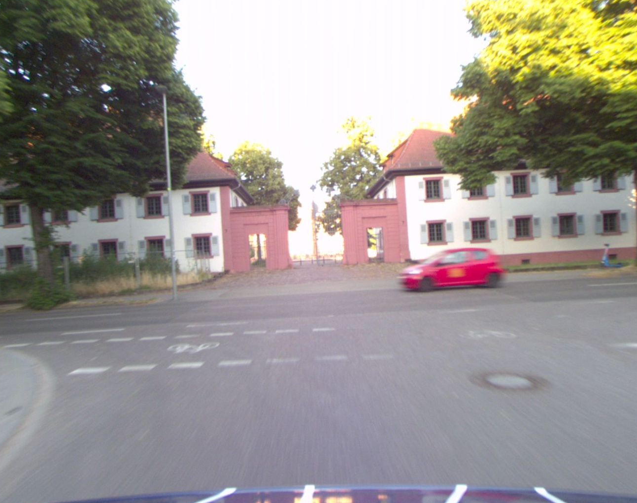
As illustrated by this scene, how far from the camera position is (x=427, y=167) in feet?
101

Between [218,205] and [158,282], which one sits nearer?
[158,282]

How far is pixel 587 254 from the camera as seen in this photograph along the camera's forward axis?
31392mm

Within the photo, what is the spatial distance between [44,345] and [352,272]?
19.3m

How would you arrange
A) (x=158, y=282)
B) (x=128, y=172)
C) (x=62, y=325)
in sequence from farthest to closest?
(x=158, y=282)
(x=128, y=172)
(x=62, y=325)

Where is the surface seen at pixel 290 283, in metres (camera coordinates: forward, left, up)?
(22.59, 1.42, -1.62)

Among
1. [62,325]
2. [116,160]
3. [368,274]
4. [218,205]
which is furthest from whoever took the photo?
[218,205]

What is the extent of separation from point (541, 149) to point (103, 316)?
18713 mm

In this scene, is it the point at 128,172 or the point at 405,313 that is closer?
the point at 405,313

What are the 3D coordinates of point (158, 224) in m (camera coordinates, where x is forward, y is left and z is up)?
(30.55, 10.97, 1.83)

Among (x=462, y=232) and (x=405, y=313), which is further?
(x=462, y=232)

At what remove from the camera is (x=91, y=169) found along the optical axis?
18079 mm

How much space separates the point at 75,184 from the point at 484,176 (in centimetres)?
1762

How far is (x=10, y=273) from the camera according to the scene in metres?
25.4

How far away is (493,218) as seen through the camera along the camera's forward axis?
1229 inches

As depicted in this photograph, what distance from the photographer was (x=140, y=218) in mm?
30554

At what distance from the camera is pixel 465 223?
3109 centimetres

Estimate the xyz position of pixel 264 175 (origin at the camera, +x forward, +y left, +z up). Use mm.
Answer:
(47374, 5678, 7930)

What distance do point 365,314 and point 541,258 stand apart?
23.7m

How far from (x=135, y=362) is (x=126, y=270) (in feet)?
61.8

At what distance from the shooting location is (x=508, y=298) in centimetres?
1334

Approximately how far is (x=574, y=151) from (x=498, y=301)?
32.5 ft

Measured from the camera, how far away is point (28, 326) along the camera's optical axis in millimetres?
13464
